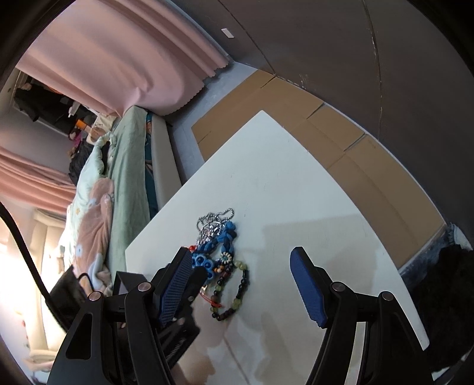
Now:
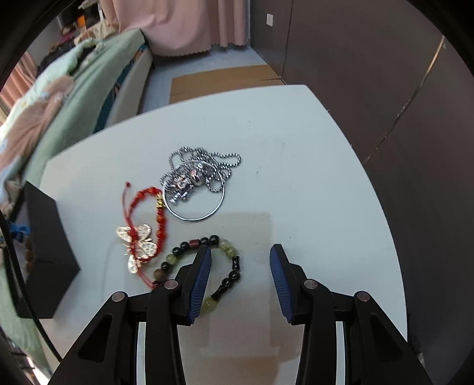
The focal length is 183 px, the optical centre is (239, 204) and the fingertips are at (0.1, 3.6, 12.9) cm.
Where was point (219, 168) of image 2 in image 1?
[222, 222]
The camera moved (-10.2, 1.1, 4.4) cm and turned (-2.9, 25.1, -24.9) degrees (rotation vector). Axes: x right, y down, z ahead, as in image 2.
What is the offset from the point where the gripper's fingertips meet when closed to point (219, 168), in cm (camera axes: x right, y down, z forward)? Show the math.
Same point in image 1: (222, 222)
Lens distortion: small
Without the rotation = (222, 222) rotated by (2.9, -25.1, 24.9) degrees = (129, 185)
Parallax in x = 129 - 219 = -90 px
Pixels from centre = 129 - 239 = -110 px
Depth = (focal length × move right - pixels from centre × move ahead) / parallax = (183 × (-10.2) - (-110) × 4.4) / (-90) = (-1866.6 - (-484)) / (-90) = -1382.6 / (-90) = 15.4 cm
Right of the camera = (x - centre x) × depth / focal length = (219 - 239) × 15.4 / 183 = -1.7 cm
Down from the camera = (y - centre y) × depth / focal length = (168 - 204) × 15.4 / 183 = -3.0 cm
From the fingertips = (right, down, depth) - fingertips = (-1.7, -3.0, 15.4) - (0.1, 3.6, 12.9) = (-1.8, -6.6, 2.5) cm
Would the fingertips close on that exact spot? no
